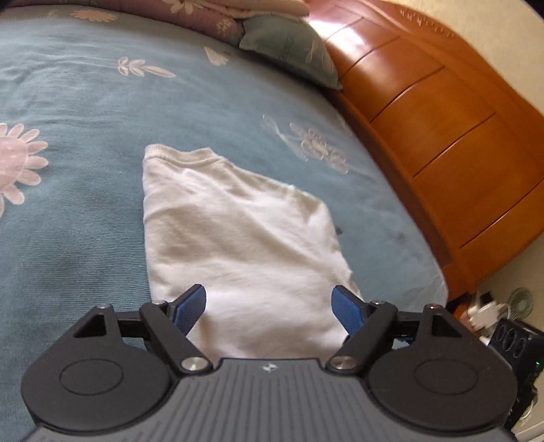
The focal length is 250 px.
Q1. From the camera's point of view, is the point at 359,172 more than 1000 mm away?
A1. No

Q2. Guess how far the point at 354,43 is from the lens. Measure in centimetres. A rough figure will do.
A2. 85 cm or so.

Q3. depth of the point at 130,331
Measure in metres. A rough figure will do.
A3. Close to 0.08 m.

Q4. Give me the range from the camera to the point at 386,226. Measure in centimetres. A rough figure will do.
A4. It's roughly 49 cm from the lens.

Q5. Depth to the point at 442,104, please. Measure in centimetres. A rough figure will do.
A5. Maybe 61 cm.

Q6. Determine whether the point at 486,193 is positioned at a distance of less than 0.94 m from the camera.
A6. Yes

